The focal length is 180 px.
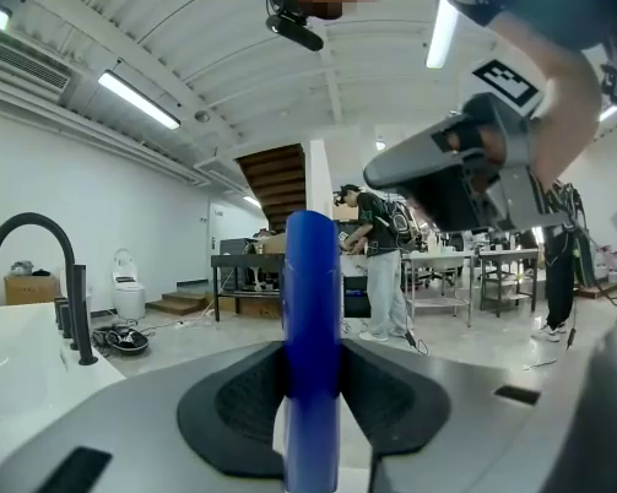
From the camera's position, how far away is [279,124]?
2.52 meters

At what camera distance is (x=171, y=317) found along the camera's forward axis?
7.059 feet

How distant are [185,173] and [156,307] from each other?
2406 mm

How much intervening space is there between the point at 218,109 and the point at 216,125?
0.742 ft

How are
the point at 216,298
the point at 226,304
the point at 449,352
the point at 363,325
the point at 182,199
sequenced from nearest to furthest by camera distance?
the point at 449,352 → the point at 363,325 → the point at 216,298 → the point at 226,304 → the point at 182,199

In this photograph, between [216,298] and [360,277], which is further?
[216,298]

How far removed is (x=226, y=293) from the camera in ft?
7.26

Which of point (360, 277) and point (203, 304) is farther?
point (203, 304)

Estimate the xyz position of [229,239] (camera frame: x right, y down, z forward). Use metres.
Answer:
(-1.256, -0.113, 2.835)

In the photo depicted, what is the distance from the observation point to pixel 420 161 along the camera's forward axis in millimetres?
132

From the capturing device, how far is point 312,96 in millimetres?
2013

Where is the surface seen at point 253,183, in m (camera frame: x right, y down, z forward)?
(-1.114, -1.281, 3.567)

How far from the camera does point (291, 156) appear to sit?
3.13 meters

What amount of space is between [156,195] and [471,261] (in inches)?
183.15

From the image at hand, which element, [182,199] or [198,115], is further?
[182,199]

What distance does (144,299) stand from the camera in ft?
6.71

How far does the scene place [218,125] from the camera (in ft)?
7.30

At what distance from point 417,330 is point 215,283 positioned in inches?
93.92

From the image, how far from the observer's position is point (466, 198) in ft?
0.45

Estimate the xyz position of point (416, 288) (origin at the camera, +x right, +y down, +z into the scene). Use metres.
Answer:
(1.501, 0.583, 2.306)

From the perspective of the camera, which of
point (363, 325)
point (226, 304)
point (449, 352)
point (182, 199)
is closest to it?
point (449, 352)

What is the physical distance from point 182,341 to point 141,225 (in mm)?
2215

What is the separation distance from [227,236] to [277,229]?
4.741ft
